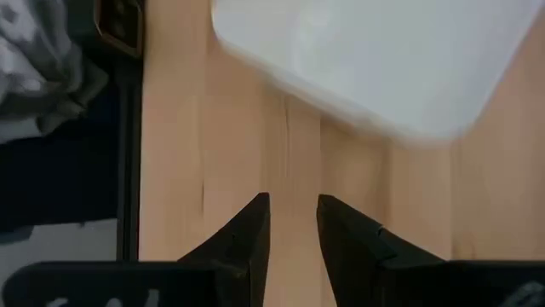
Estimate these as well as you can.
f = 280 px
> point (x=289, y=74) or point (x=252, y=122) nearer to camera
Point (x=289, y=74)
> Find the real distance, not the image one, between point (x=365, y=100) and point (x=467, y=237).
0.141 m
> how far apart point (x=349, y=171) and point (x=289, y=74)
0.101 m
> Could you estimate how far point (x=467, y=237) is from the camera?
0.193 m
> I need to know which is nearer the camera, point (x=365, y=100) or point (x=482, y=220).
Point (x=365, y=100)
> Depth of point (x=536, y=136) from the viewer?
0.189 m
